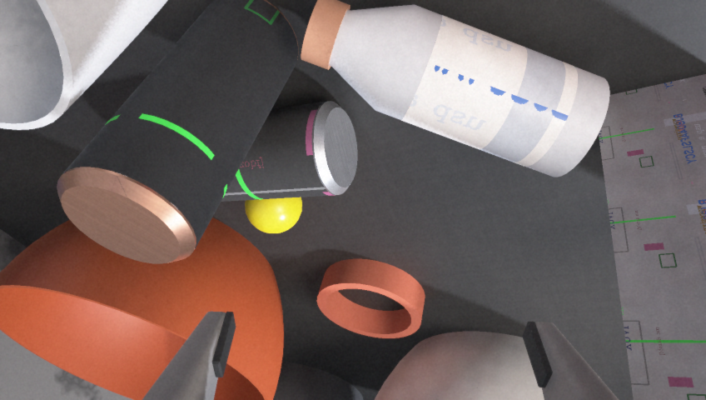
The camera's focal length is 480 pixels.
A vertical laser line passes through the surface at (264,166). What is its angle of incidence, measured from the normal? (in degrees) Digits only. 27
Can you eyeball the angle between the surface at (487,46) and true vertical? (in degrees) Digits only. 8
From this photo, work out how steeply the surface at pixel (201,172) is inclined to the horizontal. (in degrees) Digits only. 90
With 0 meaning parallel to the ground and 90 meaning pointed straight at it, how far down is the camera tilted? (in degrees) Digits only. 39
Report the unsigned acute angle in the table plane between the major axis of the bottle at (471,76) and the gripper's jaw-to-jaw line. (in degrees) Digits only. 13
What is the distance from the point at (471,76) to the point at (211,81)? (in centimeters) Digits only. 10.7
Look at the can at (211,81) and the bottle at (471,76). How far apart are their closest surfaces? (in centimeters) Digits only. 1.3
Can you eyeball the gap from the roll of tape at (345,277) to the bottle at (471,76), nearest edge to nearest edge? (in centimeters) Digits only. 17.6
